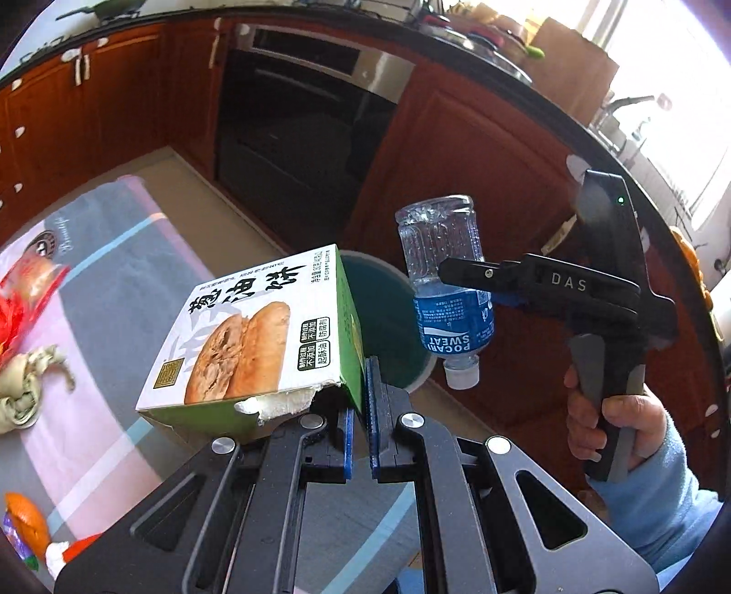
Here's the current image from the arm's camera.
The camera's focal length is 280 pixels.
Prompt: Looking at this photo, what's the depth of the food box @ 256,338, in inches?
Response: Maybe 4.0 inches.

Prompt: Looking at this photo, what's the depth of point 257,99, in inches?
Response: Maybe 22.9 inches.

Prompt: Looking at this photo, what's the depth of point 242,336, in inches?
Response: Maybe 4.1 inches.

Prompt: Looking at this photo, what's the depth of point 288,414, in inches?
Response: Maybe 3.3 inches.

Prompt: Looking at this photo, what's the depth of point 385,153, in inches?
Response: Maybe 19.0 inches.

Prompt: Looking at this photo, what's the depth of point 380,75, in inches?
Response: Maybe 15.3 inches.

